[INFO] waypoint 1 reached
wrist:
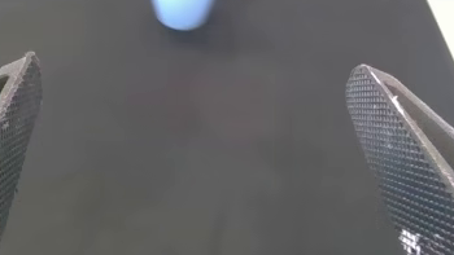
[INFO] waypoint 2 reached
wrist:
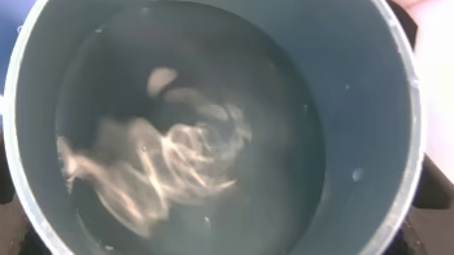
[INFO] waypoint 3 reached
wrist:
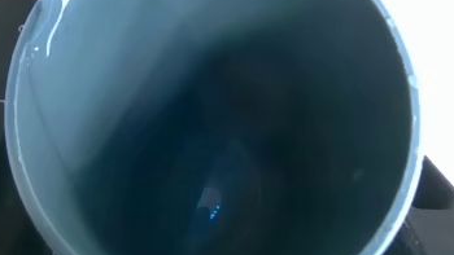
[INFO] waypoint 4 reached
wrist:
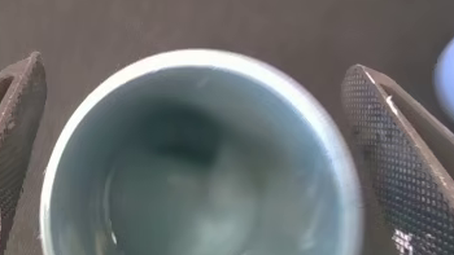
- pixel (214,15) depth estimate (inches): 8.2
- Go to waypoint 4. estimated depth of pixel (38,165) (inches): 7.4
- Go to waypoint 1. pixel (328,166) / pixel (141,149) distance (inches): 6.5
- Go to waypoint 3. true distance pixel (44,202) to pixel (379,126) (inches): 2.5
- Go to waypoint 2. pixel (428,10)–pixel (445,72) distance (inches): 2.8
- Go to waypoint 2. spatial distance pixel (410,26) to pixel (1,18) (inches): 16.6
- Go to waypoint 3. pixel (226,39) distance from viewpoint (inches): 4.4
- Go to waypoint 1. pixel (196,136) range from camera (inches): 15.4
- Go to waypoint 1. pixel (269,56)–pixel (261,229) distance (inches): 7.9
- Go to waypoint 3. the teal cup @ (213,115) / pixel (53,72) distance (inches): 2.4
